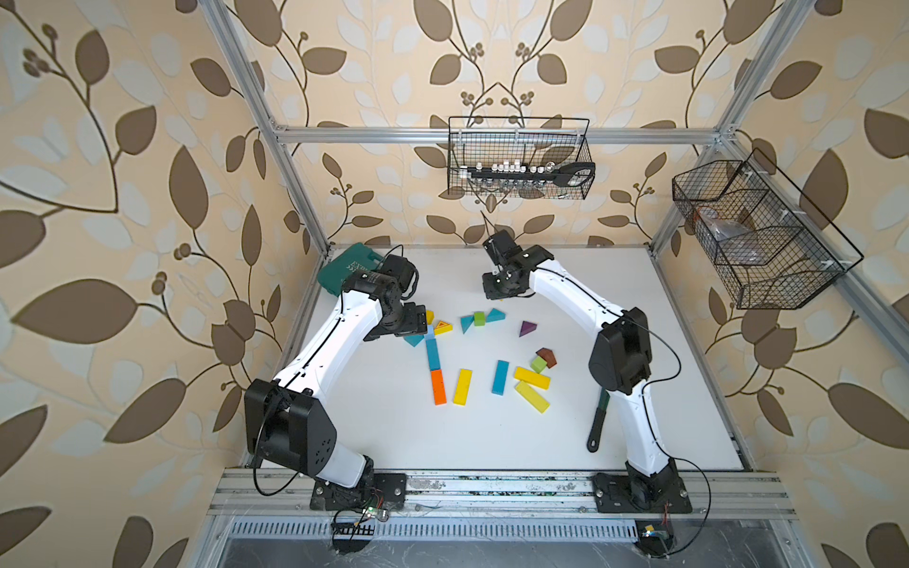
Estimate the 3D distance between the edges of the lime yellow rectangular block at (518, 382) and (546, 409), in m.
0.095
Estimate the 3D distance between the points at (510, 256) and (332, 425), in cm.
46.2
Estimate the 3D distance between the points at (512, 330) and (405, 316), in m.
0.377
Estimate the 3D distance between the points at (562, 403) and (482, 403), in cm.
20.1
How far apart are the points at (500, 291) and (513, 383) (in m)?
0.258
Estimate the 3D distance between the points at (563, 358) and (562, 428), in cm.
18.8
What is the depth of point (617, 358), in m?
0.556
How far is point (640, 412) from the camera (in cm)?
60.5
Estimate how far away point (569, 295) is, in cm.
62.3
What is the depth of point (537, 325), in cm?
101.1
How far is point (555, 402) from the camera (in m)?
0.880
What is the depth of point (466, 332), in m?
1.022
